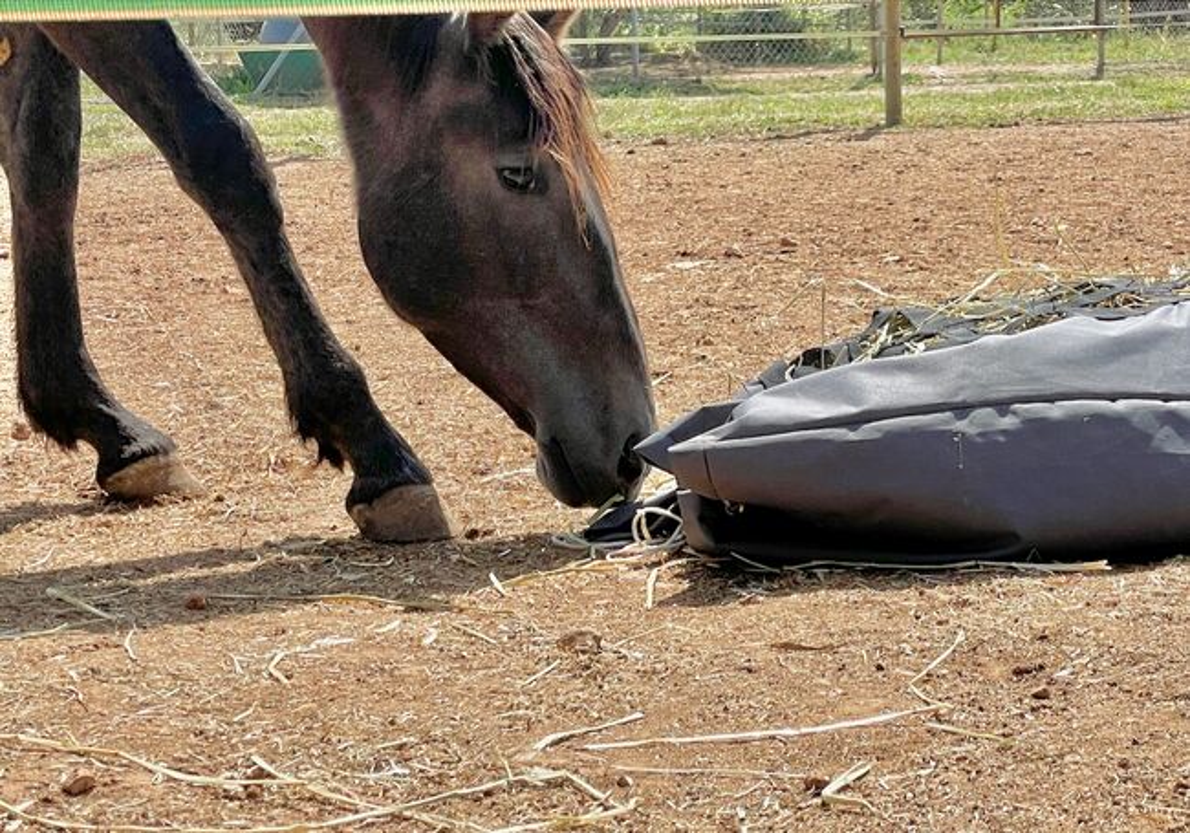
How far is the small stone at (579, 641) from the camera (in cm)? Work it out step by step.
Opposite edges: (556, 642), (602, 643)
True size ≈ 7.8 cm
Apparent size = √((602 − 556)² + (643 − 642)²) = 46 px
Focal length ≈ 1770 px
Depth = focal length × true size / apparent size = 1770 × 7.8 / 46 = 300.1 cm
